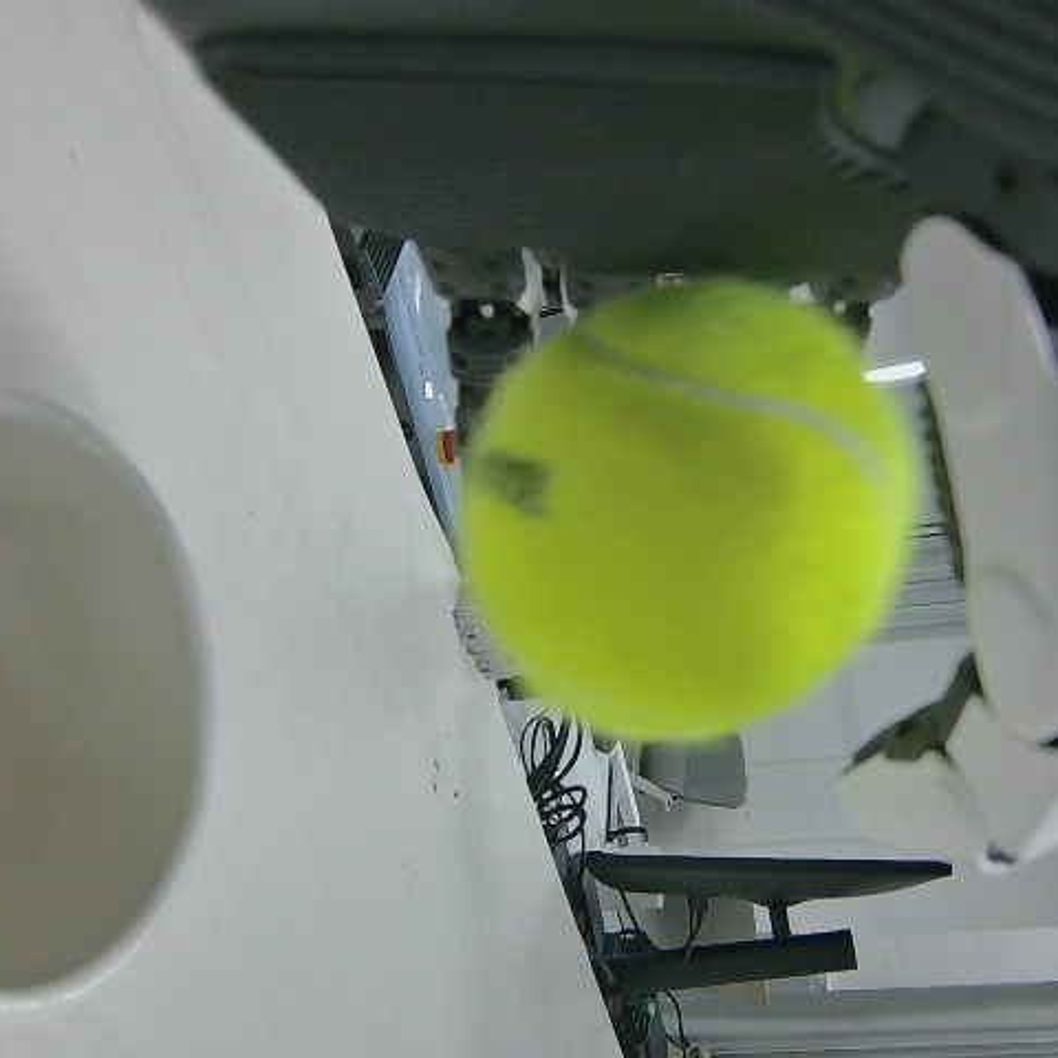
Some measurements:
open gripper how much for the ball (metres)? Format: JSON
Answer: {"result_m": 0.047}
